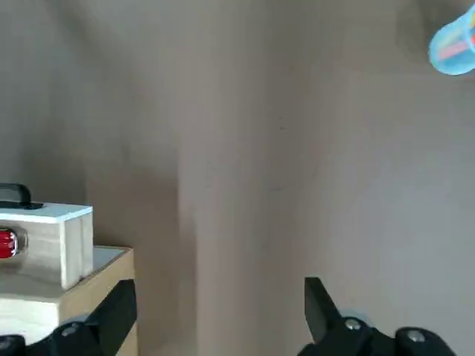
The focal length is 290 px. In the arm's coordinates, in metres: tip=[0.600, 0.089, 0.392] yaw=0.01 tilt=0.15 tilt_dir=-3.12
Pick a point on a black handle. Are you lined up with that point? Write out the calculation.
Black handle: at (24, 203)
Going straight down, the gripper lands at: (265, 184)
Offset right in the image ≈ -0.360 m
Offset up in the image ≈ -0.014 m
Image right, in the arm's axes = (cos(yaw), sin(yaw)) = (cos(0.01), sin(0.01)) = (1.000, 0.010)
Image up, in the arm's axes = (-sin(yaw), cos(yaw)) = (-0.010, 1.000)
Move = offset right * image right + offset up * image up = -0.360 * (1.000, 0.010) + (-0.014) * (-0.010, 1.000) = (-0.360, -0.018) m
Target = tip + move = (0.600, 0.089) + (-0.360, -0.018) = (0.240, 0.071) m
Length of the move = sqrt((-0.360)^2 + (-0.018)^2) = 0.360 m
Lined up (within 0.02 m)? 0.360 >= 0.02, so no
